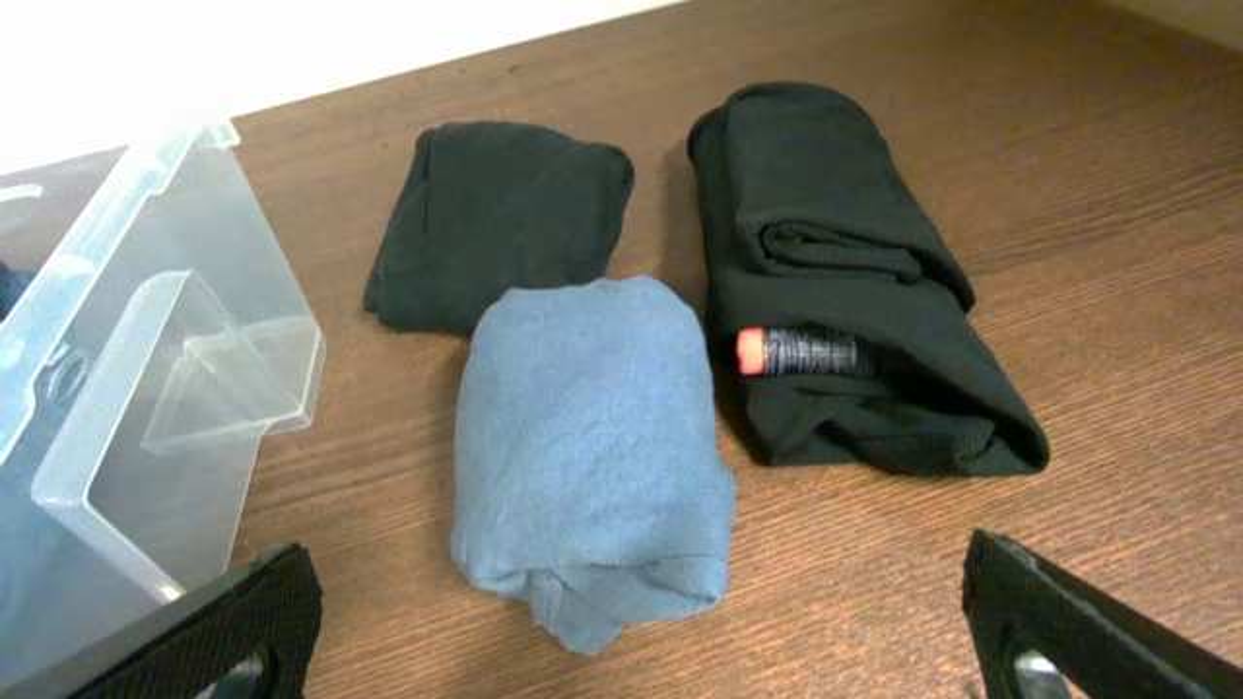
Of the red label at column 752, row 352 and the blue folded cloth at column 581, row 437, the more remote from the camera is the red label.
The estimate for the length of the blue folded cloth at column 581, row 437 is 0.126 meters.
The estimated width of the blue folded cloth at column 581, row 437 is 0.088 meters.
